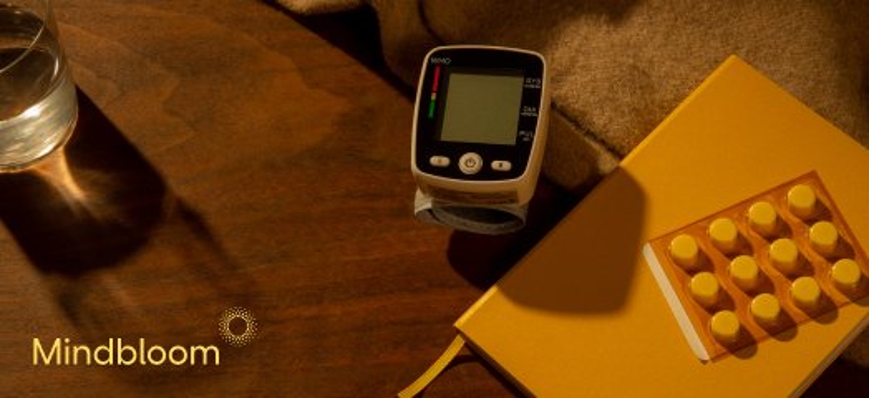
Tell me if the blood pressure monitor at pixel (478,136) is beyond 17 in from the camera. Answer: Yes.
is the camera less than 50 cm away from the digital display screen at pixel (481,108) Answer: No.
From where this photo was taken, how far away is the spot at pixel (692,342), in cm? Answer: 87.9
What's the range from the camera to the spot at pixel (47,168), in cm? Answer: 96.4
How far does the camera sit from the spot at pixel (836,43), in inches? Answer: 37.2
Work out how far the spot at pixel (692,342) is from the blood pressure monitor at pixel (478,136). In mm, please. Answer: 152
